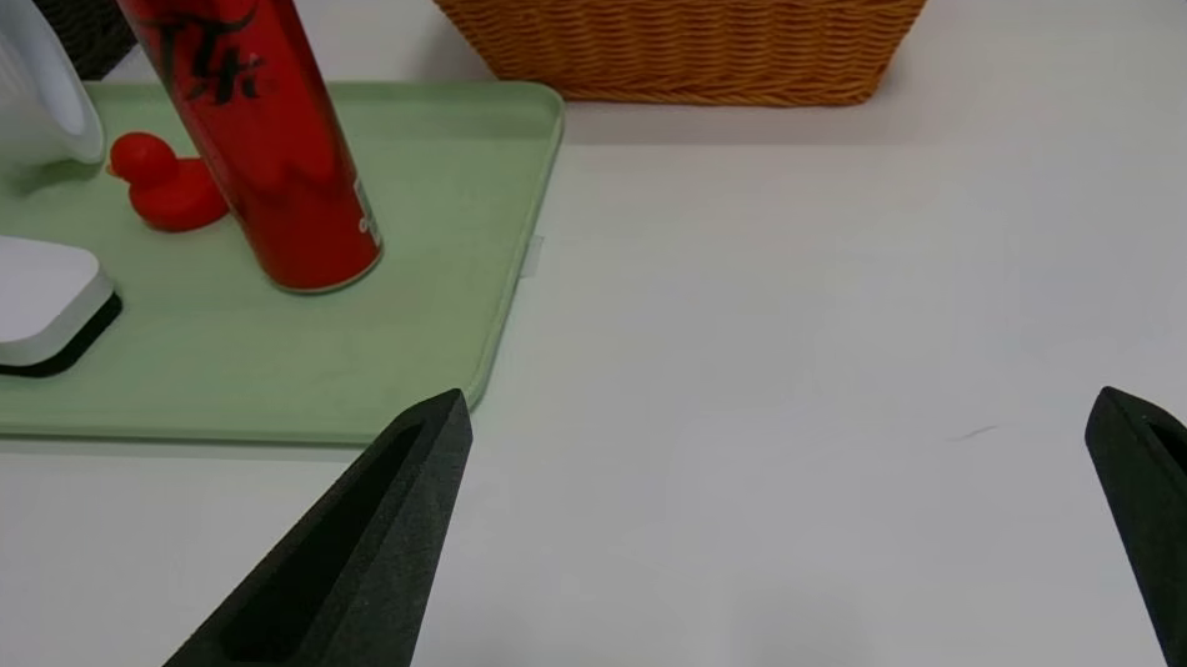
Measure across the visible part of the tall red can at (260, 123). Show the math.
Real span ≈ 5.5 cm
Edge pixels: (202, 155), (325, 89)
Span in the image = √((325 - 202)² + (155 - 89)²) = 140 px
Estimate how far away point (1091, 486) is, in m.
0.30
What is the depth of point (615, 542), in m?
0.29
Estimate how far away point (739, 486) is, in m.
0.30
